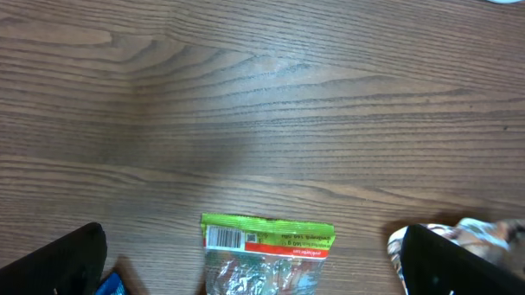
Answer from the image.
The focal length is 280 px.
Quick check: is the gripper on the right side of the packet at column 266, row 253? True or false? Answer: false
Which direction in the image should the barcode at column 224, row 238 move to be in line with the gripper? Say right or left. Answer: right
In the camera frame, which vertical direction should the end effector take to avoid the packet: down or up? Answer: up
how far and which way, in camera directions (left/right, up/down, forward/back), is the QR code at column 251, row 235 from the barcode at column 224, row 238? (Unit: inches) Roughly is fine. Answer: right 1, then up 0, then forward 0
